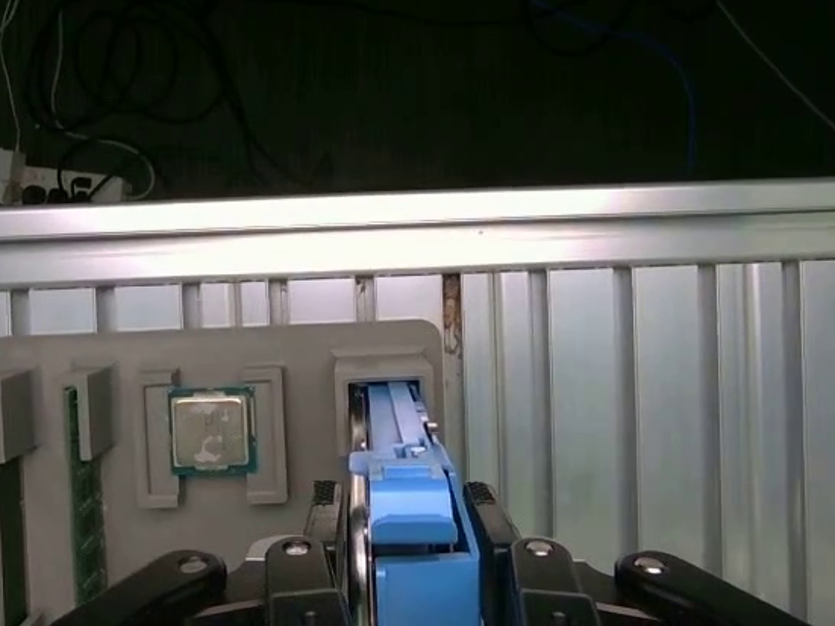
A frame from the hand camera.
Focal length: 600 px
- If a divider is placed between the disk and the processor chip at x=211, y=429, on which side of it in the image does the disk end up, right or left?
- right
- To place a cup beside the processor chip at x=211, y=429 on the side away from the disk, should it go right or left of the processor chip at x=211, y=429 in the image?
- left
- Does the processor chip at x=211, y=429 fail to be nearer the lens than the disk?
- yes
- If the camera fired its flash, would the processor chip at x=211, y=429 catch more of that light than the disk?
- no
